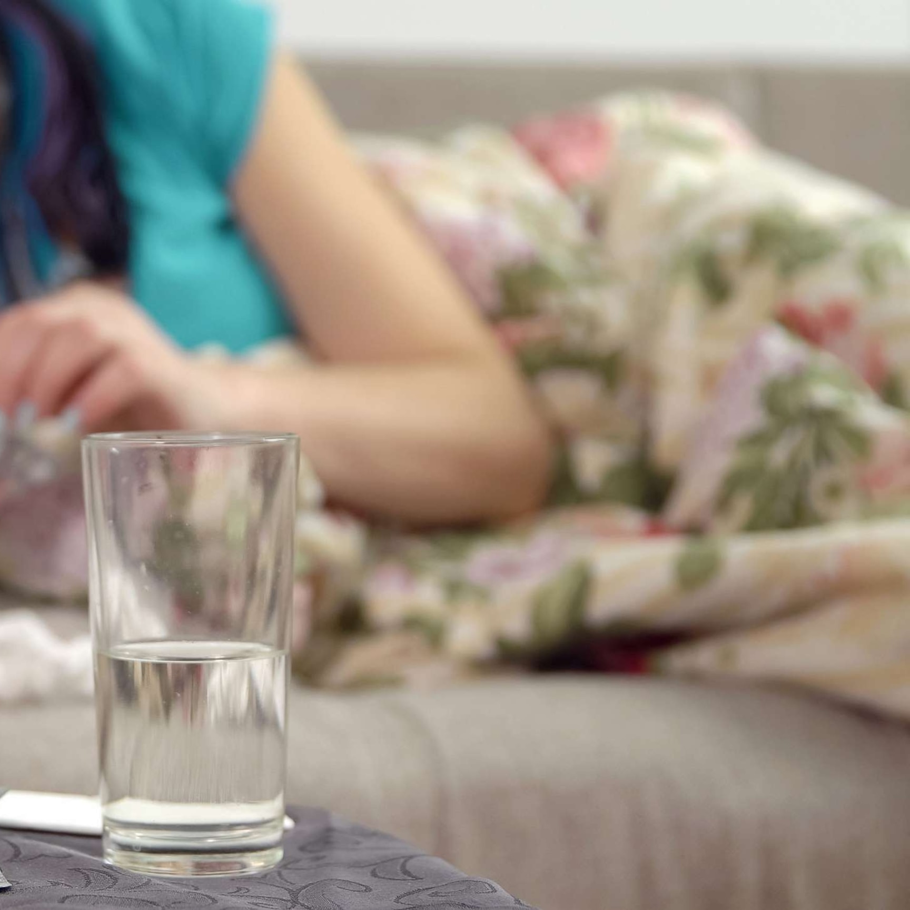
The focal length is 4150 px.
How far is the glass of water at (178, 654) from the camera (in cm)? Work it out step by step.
Endpoints: (189, 434), (189, 875)
Real size ≈ 13.4 cm
Size in the image = 875 − 434 = 441 px
Distance = focal length × real size / size in the image = 4150 × 13.4 / 441 = 126.1 cm
